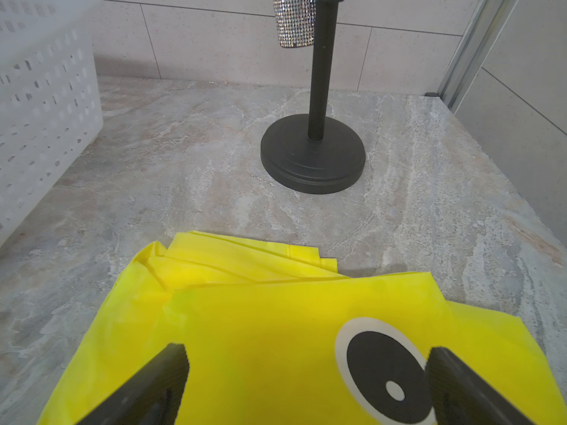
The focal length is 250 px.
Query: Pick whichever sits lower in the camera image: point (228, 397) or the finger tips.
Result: point (228, 397)
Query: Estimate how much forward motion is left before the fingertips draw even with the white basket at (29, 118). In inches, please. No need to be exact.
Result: 4in
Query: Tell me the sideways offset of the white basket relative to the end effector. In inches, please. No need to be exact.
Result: left by 7in
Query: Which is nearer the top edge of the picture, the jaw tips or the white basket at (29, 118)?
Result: the white basket at (29, 118)
